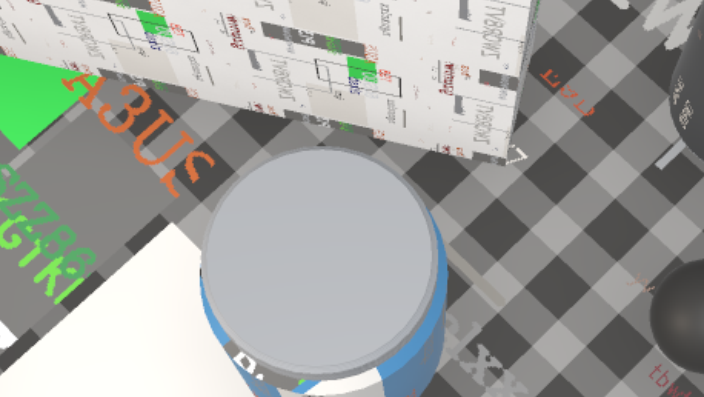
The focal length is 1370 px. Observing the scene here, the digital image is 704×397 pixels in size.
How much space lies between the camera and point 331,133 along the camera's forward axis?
552 mm

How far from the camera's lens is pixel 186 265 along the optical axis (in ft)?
1.762

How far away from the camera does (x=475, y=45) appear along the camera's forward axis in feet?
1.465

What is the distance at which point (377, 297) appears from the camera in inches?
16.62

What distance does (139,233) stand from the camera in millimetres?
542

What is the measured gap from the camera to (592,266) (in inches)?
20.79

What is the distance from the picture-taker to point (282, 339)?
419 millimetres

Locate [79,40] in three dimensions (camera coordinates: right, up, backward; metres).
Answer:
(-0.104, 0.060, -0.533)

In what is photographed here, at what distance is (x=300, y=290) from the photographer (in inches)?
16.70

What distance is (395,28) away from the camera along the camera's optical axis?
1.478ft
